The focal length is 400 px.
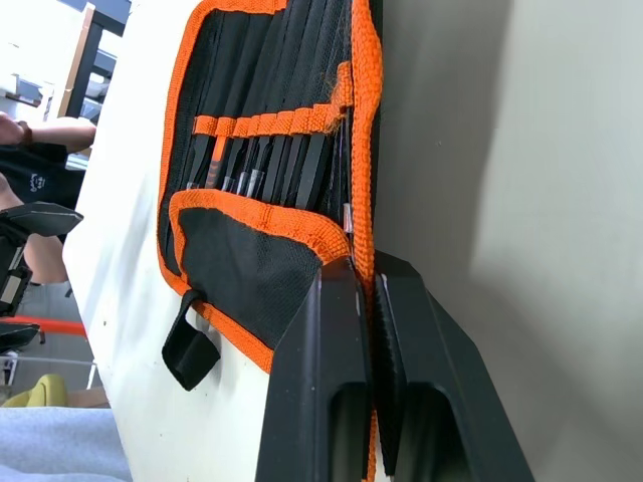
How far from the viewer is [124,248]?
1.225ft

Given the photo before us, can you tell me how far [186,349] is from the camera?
0.175m

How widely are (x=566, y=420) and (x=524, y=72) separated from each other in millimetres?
79

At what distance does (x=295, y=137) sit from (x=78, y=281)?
19.65 inches

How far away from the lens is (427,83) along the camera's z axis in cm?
11.5

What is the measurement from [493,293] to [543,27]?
6.6cm

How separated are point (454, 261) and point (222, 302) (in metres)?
0.106

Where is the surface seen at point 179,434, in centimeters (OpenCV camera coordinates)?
(-7.4, 10.2, 20.2)

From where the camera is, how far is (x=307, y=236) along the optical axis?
0.114 m

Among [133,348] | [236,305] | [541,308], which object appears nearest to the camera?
[541,308]

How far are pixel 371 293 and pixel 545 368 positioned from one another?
39mm

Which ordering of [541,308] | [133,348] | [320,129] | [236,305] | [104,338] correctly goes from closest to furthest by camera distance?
[541,308]
[320,129]
[236,305]
[133,348]
[104,338]

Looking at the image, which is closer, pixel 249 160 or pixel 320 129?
pixel 320 129

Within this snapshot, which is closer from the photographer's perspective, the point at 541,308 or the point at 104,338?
the point at 541,308

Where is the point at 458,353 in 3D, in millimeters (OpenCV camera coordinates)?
(22, 19, 63)

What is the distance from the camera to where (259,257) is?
0.139 metres

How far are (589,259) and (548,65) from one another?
47mm

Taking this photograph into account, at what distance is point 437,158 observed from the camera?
0.354 ft

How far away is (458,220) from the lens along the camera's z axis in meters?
0.101

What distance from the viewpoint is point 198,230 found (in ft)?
0.644

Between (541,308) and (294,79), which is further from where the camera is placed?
(294,79)

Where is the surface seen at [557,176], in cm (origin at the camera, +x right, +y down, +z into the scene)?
(5.2, -1.4, 8.7)

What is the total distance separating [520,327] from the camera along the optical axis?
86 millimetres
